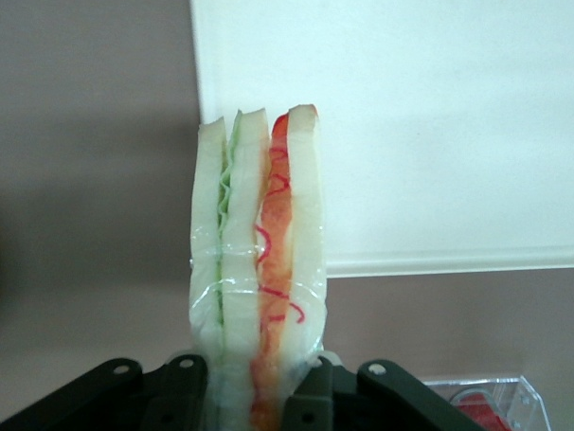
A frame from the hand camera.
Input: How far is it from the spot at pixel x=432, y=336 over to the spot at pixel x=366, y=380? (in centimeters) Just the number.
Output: 32.0
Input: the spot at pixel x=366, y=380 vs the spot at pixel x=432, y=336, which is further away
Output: spot at pixel x=432, y=336
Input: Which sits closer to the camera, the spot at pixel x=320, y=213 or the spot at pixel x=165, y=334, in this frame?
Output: spot at pixel x=320, y=213
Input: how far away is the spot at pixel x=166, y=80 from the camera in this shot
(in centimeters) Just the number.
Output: 28.0
